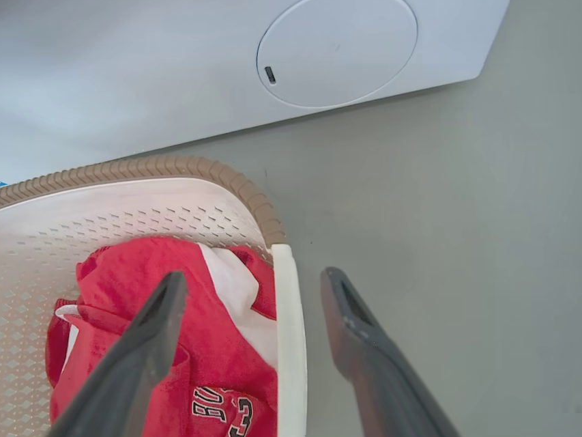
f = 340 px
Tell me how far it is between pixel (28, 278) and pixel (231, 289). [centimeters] 18.5 cm.
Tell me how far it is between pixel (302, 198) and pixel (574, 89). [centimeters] 22.2 cm.
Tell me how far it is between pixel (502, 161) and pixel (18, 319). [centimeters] 41.4 cm.
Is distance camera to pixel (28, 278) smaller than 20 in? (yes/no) Yes.
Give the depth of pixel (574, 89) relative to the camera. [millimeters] 280 mm.
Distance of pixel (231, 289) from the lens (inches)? 8.9 in.
